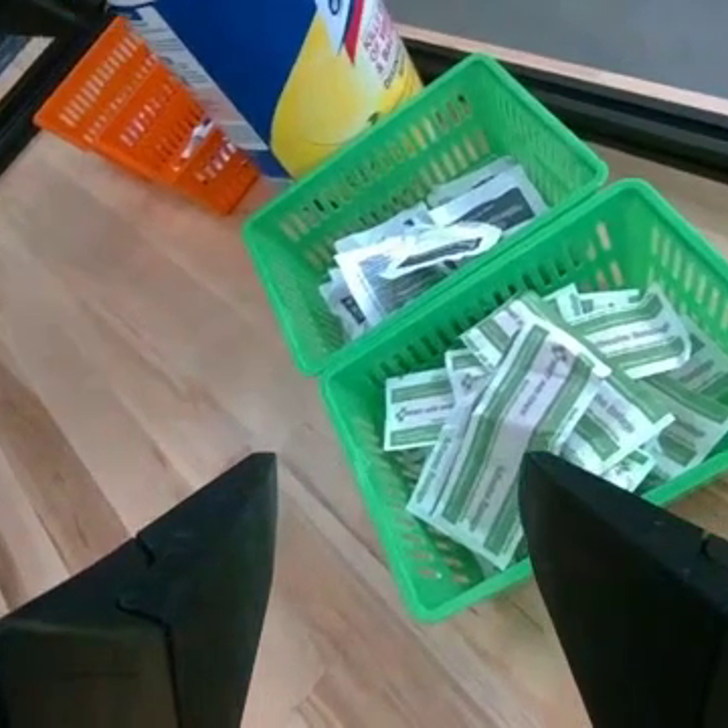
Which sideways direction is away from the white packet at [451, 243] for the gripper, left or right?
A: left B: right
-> A
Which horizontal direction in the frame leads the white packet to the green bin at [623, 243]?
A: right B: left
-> A
